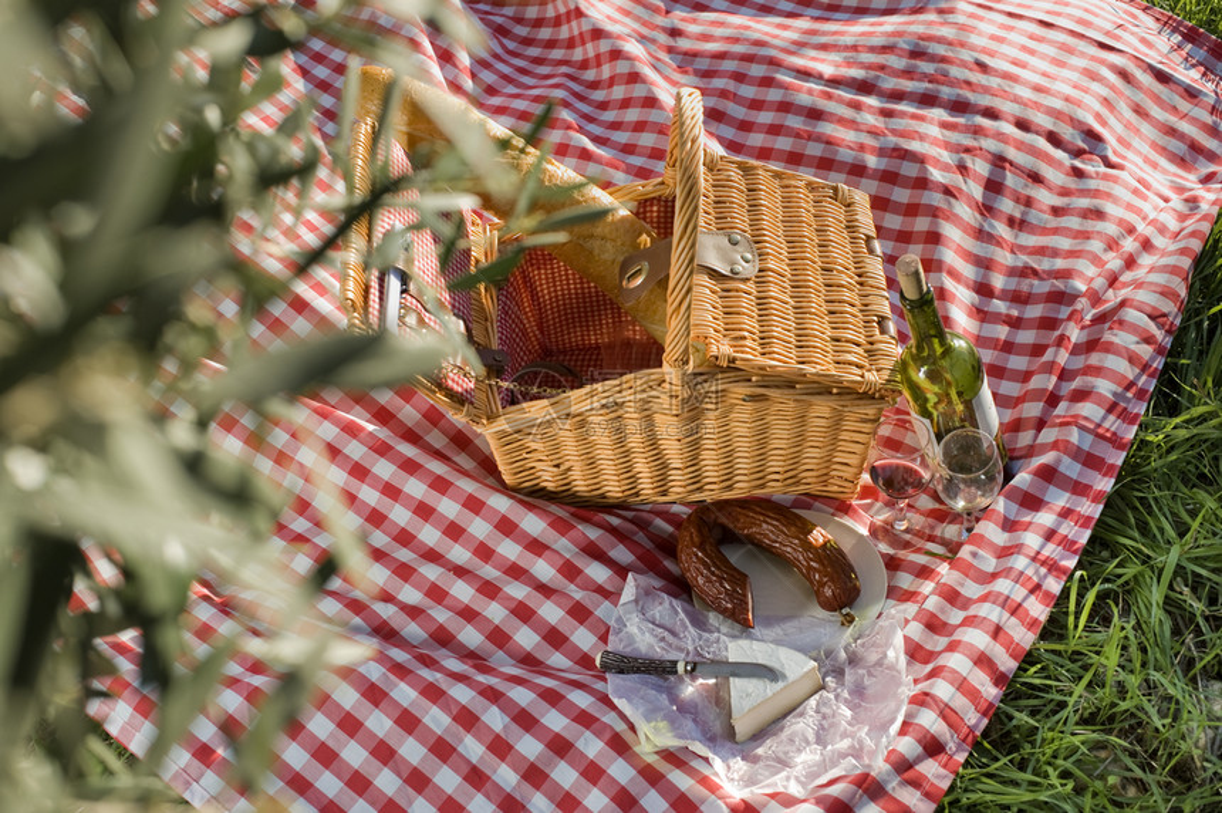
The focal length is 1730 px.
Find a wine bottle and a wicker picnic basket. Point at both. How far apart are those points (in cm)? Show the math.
Wine bottle: at (941, 364), depth ≈ 175.7 cm
Wicker picnic basket: at (714, 358), depth ≈ 162.6 cm
Difference in the image plane ≈ 23.9 cm
Depth difference = 175.7 - 162.6 = 13.1 cm
Distance = √(difference in the image plane² + depth difference²) = √(23.9² + 13.1²) = 27.3 cm
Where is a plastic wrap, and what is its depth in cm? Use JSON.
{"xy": [795, 735], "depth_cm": 164.8}
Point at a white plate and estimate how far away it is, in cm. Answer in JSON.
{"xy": [795, 587], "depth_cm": 175.8}
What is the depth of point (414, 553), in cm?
184.6
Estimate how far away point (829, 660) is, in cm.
169.8
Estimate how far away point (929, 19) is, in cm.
224.1
